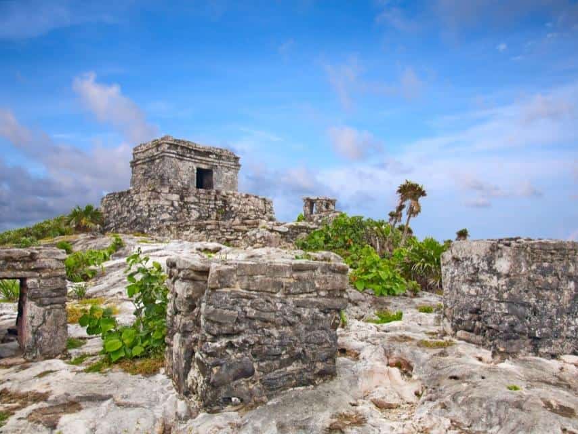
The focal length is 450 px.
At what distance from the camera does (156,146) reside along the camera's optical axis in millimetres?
19624

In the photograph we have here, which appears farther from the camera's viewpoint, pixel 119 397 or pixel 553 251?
pixel 553 251

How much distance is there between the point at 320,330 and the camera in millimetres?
5381

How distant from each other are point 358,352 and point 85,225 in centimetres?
1447

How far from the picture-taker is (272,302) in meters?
5.06

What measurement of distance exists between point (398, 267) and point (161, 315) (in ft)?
24.4

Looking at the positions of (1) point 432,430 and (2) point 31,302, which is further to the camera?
(2) point 31,302

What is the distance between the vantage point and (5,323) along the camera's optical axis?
322 inches

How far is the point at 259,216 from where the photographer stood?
58.2 feet

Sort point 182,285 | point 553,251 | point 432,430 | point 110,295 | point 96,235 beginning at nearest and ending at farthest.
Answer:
point 432,430
point 182,285
point 553,251
point 110,295
point 96,235

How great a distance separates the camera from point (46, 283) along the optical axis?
6.36 metres

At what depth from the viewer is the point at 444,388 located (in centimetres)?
502

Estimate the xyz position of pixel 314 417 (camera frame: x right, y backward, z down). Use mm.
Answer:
(257, -4599, 2043)

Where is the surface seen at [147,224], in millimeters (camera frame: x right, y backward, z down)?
(-4972, -16037, 253)

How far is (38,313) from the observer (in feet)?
20.7

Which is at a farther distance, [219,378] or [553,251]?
[553,251]

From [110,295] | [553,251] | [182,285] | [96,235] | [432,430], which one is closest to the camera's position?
[432,430]

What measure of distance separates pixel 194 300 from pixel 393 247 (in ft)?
37.3

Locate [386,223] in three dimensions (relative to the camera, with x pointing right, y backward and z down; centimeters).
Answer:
(356, -1635, 24)

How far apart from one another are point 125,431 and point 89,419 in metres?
0.42

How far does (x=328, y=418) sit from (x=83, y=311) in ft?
16.9

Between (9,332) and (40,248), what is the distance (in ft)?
7.16

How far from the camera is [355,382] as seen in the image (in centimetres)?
539
